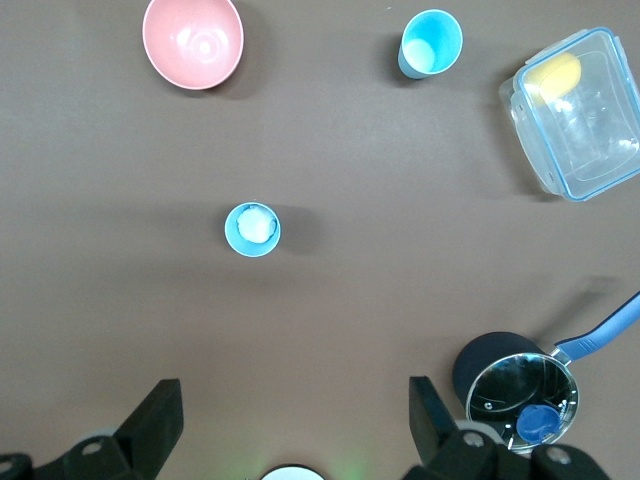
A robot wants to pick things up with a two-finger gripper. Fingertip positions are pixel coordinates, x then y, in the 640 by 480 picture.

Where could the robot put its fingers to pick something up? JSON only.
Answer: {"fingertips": [[403, 78], [416, 61]]}

